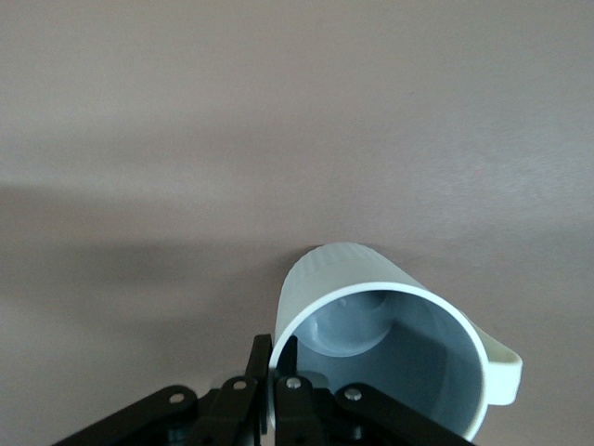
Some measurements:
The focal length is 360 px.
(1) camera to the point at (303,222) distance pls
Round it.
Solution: 0.24 m.
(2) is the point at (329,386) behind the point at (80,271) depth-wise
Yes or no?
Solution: No.
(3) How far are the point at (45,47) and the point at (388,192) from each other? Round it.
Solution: 0.26 m.
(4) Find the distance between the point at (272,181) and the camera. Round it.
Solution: 0.25 m.
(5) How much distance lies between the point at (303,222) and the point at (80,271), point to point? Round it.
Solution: 0.16 m.
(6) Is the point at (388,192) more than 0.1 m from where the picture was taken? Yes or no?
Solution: Yes.
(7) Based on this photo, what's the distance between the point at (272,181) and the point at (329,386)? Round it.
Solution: 0.13 m.
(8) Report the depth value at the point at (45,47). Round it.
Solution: 0.26 m.
